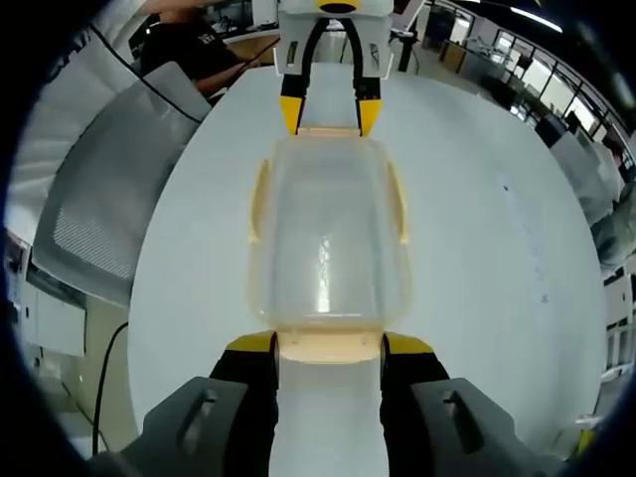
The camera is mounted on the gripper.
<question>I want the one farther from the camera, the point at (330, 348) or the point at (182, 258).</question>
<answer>The point at (182, 258)</answer>
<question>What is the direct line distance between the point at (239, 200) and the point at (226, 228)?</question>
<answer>Approx. 1.6in</answer>
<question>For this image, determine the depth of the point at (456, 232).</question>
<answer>Approx. 9.1in</answer>
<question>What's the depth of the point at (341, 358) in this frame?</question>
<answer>Approx. 4.3in</answer>
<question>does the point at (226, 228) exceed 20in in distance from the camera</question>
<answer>No</answer>
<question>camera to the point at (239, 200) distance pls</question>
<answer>Approx. 9.5in</answer>
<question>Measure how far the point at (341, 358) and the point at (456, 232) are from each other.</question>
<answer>Approx. 8.4in</answer>
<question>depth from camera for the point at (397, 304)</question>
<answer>Approx. 7.5in</answer>
